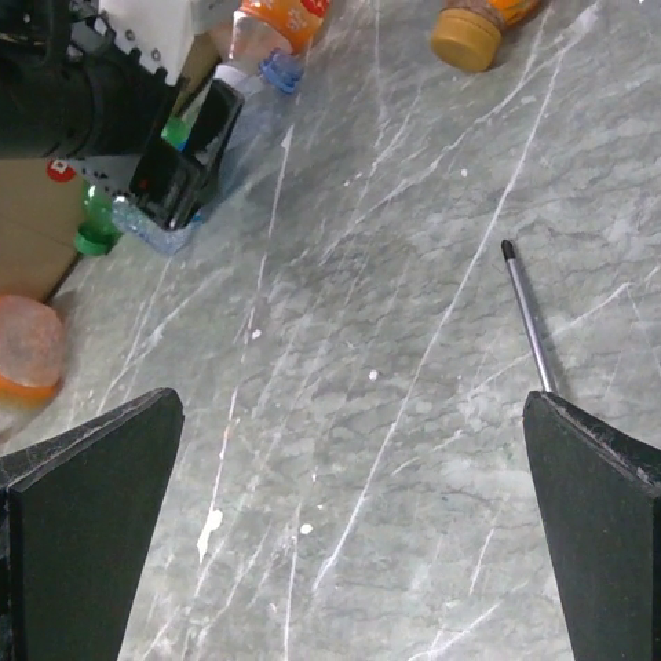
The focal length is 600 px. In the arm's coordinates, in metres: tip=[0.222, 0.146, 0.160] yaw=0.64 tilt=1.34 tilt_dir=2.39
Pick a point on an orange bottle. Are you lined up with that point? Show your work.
Orange bottle: pixel (456, 30)
Going straight down, the gripper lands at: (571, 484)
Offset right in the picture ≈ -0.021 m
Offset up in the picture ≈ 0.257 m
Picture right, in the arm's axes = (cos(yaw), sin(yaw)) = (cos(0.64), sin(0.64)) = (0.802, 0.597)
Picture up, in the arm's axes = (-sin(yaw), cos(yaw)) = (-0.597, 0.802)
Move = offset right × picture right + offset up × picture up = -0.021 × (0.802, 0.597) + 0.257 × (-0.597, 0.802) = (-0.170, 0.194) m
New position = tip + move = (0.222, 0.146) + (-0.170, 0.194) = (0.052, 0.340) m
Length of the move = √((-0.170)² + 0.194²) = 0.258 m
Lined up (within 0.02 m)? 0.258 ≥ 0.02, so no
